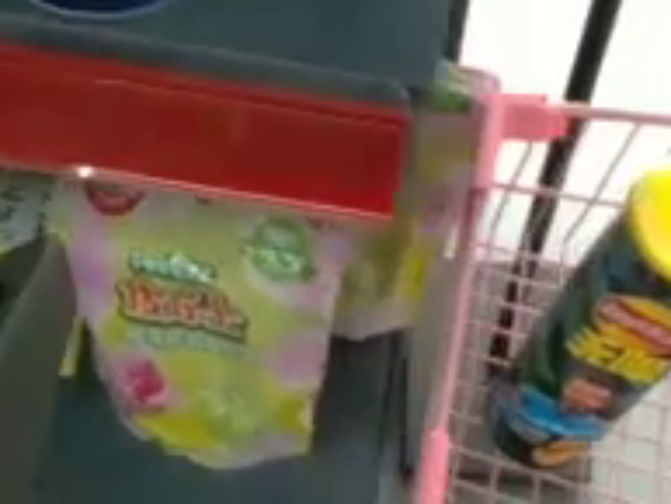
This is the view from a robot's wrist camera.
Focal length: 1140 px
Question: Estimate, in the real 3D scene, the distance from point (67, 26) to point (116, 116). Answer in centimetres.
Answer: 3.0 centimetres.

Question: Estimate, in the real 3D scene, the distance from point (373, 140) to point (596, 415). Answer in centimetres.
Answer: 27.6 centimetres.

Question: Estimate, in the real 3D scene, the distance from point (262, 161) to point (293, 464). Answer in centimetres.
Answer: 40.4 centimetres.

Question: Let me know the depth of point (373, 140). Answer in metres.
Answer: 0.359 metres.

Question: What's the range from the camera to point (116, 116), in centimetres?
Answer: 36.6 centimetres.

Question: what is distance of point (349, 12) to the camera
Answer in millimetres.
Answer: 370 millimetres.

